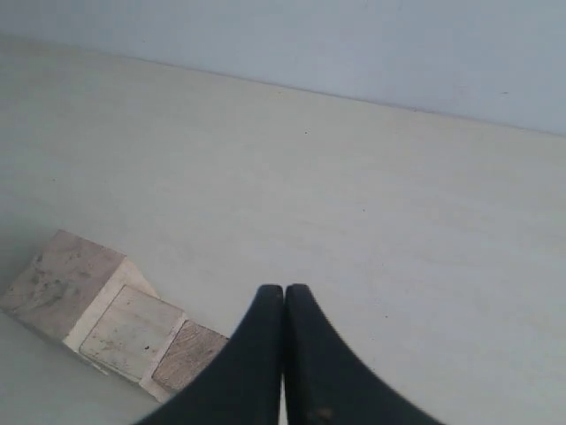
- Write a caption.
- A dark gripper hovers beside a short row of mottled blocks on a bare, pale surface.
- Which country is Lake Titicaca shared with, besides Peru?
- Peru shares Lake Titicaca with Bolivia.
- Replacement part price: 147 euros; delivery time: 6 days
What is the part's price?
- The replacement part costs 147 euros.
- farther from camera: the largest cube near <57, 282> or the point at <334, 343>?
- In this photo, of the largest cube near <57, 282> and the point at <334, 343>, the more distant one is the largest cube near <57, 282>.
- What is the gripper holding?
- It doesn't appear to be holding anything, though its dark fingers overlap the end of a block in view.
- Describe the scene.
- Three blocks with mottled pinkish and pale faces sit in a row at the lower left of a plain, light surface. Dark, pointed gripper fingers reach in from the bottom edge. The rest of the surface is mostly empty, with a pale bluish-grey area beyond it.
